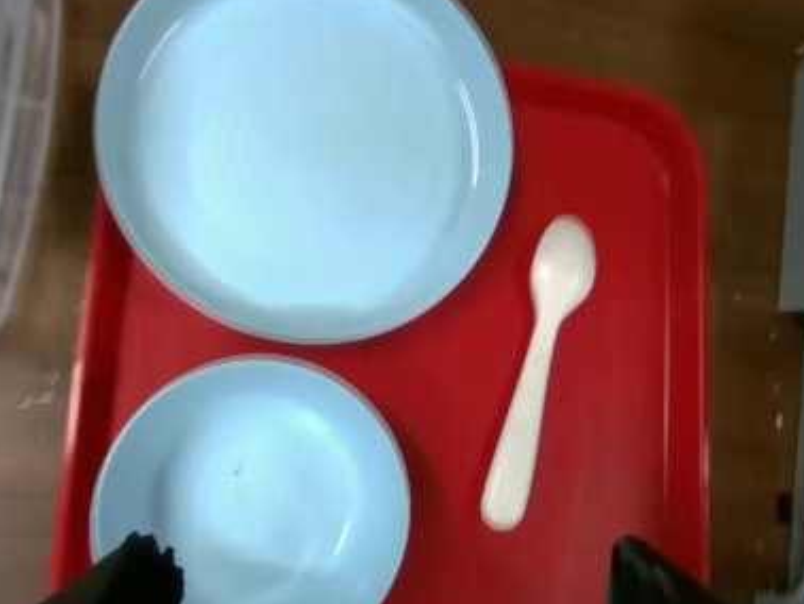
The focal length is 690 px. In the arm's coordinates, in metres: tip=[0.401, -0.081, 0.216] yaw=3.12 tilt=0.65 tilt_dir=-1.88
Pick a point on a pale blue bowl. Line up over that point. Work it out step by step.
Pale blue bowl: pixel (249, 517)
Spot straight below the gripper: (287, 479)
Gap right in the picture ≈ -0.017 m
Gap up in the picture ≈ -0.016 m
Picture right, in the arm's axes = (cos(yaw), sin(yaw)) = (cos(3.12), sin(3.12)) = (-1.000, 0.022)
Picture up, in the arm's axes = (-sin(yaw), cos(yaw)) = (-0.022, -1.000)
Move = gap right × picture right + gap up × picture up = -0.017 × (-1.000, 0.022) + (-0.016) × (-0.022, -1.000) = (0.017, 0.016) m
Goal = tip + move = (0.401, -0.081) + (0.017, 0.016) = (0.418, -0.065) m
Length of the move = √(0.017² + 0.016²) = 0.023 m
Lined up to begin with (within 0.02 m)? 0.023 ≥ 0.02, so no
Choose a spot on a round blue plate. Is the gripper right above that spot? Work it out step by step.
Round blue plate: pixel (303, 135)
Spot straight below the gripper: (287, 479)
Gap right in the picture ≈ 0.002 m
Gap up in the picture ≈ 0.161 m
Picture right, in the arm's axes = (cos(yaw), sin(yaw)) = (cos(3.12), sin(3.12)) = (-1.000, 0.022)
Picture up, in the arm's axes = (-sin(yaw), cos(yaw)) = (-0.022, -1.000)
Move = gap right × picture right + gap up × picture up = 0.002 × (-1.000, 0.022) + 0.161 × (-0.022, -1.000) = (-0.006, -0.161) m
Goal = tip + move = (0.401, -0.081) + (-0.006, -0.161) = (0.395, -0.242) m
Length of the move = √((-0.006)² + (-0.161)²) = 0.161 m
Lined up (within 0.02 m)? 0.161 ≥ 0.02, so no
